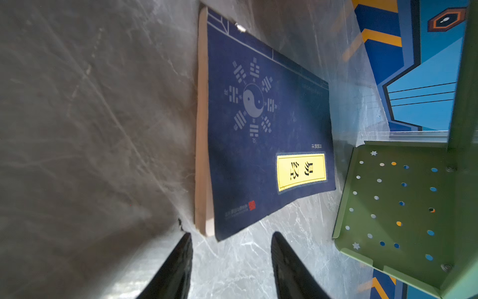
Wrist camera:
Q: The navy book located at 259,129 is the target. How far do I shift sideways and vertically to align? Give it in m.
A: right 0.023; up 0.038
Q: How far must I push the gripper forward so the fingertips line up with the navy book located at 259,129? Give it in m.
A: 0.066
